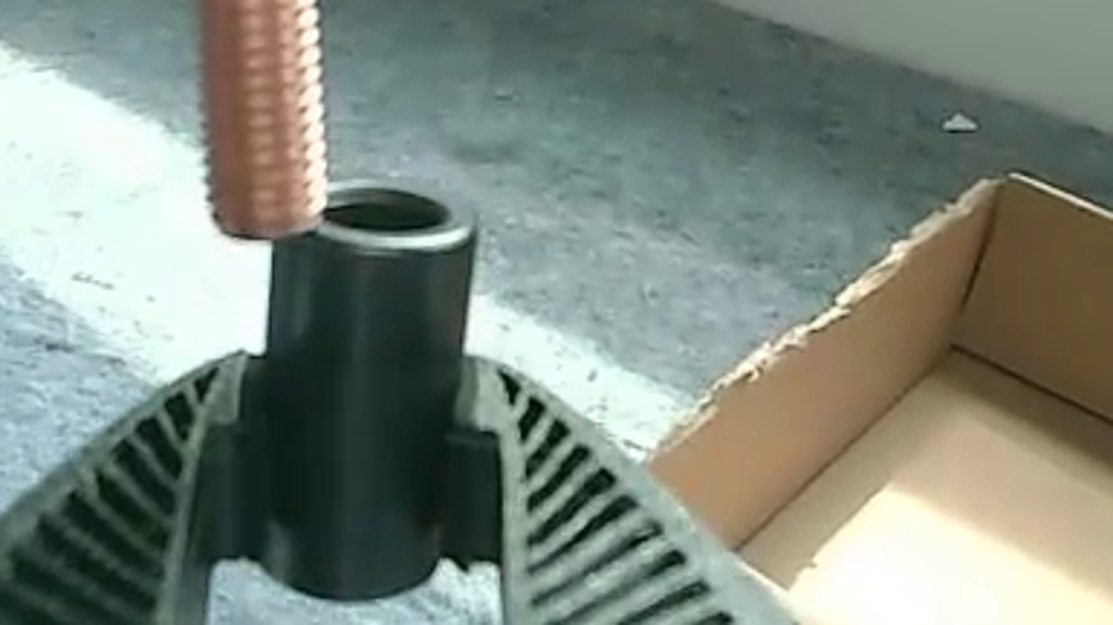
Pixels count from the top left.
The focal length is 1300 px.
Looking at the picture, what's the actual width of the black sleeve?
(A) 2 cm (B) 3 cm
Answer: A
Please tell me how long the black sleeve is.
(A) 7 cm (B) 4 cm
Answer: B
